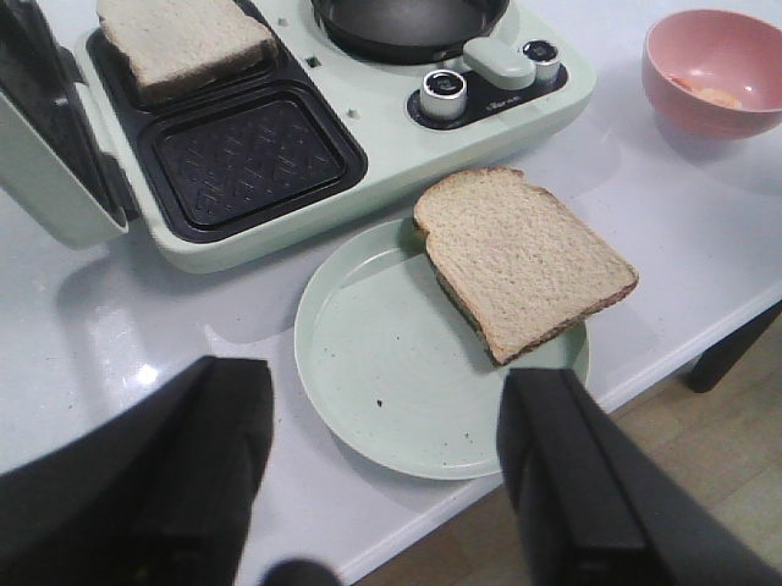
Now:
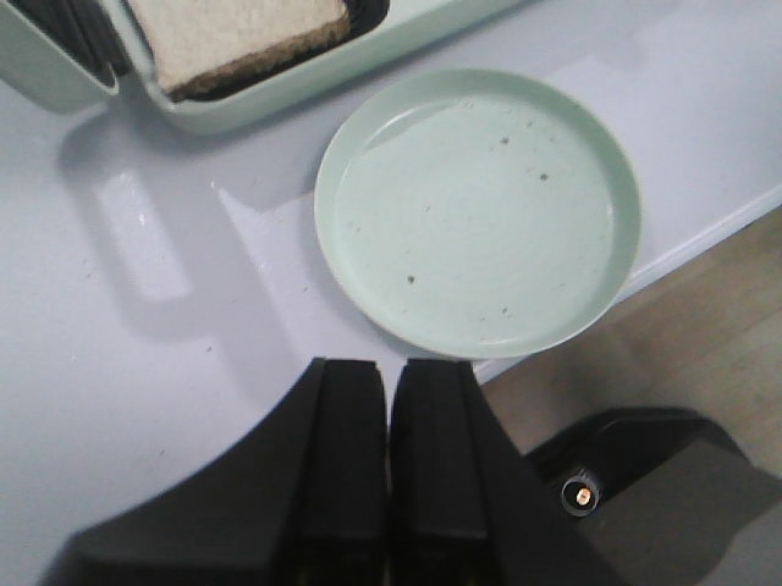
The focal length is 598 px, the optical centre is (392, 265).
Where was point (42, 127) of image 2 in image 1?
[45, 271]
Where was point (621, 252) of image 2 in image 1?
hidden
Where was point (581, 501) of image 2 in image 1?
out of view
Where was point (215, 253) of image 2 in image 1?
hidden
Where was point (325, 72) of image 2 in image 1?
[307, 222]
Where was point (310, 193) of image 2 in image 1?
[290, 328]
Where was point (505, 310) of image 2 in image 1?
[469, 433]
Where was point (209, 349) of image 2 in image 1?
hidden
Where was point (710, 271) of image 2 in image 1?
[680, 437]
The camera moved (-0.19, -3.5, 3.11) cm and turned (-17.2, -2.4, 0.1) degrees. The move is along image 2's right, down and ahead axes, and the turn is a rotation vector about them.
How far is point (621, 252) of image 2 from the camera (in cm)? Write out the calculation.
In image 1: hidden, so can't triangulate
Depth by eye ~ 33.8 cm
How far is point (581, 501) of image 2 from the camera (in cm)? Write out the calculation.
In image 1: out of view, so can't triangulate
Depth by eye ~ 85.7 cm
